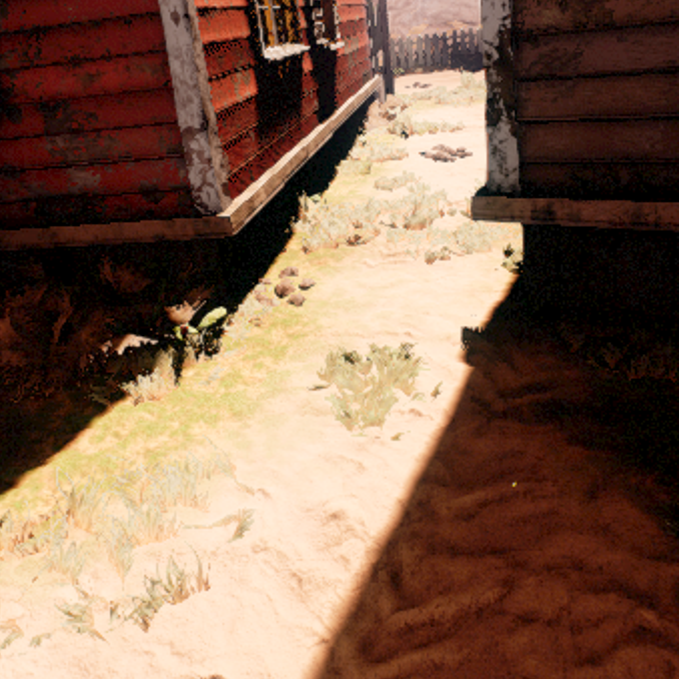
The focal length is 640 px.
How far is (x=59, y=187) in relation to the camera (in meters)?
4.14

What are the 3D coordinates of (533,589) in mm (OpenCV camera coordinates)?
(607, 755, 2178)

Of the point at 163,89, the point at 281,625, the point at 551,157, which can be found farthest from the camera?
the point at 163,89

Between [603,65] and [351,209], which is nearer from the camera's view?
[603,65]

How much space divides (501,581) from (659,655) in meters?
0.47

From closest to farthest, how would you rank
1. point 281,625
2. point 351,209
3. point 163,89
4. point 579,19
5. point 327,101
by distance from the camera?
point 281,625, point 579,19, point 163,89, point 351,209, point 327,101

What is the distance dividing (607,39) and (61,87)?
10.4 ft

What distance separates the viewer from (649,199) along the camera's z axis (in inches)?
118

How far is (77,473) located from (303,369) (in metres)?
1.20

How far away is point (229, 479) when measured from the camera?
2841 millimetres

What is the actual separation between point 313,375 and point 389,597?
1469 millimetres

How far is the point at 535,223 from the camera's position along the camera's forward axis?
130 inches

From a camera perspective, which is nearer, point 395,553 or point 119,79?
point 395,553

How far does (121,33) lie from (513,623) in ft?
11.6

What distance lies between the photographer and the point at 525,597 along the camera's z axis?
7.10 feet

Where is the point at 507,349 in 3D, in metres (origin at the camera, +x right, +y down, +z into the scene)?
(0.90, 0.03, 3.50)

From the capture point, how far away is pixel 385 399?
308cm

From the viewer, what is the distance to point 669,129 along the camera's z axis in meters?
2.87

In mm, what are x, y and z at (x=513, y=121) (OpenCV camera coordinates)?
(901, -1137, 3166)

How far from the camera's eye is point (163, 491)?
273 centimetres

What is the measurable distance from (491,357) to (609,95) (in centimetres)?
144

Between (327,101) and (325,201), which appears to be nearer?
(325,201)

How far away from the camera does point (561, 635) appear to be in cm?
207
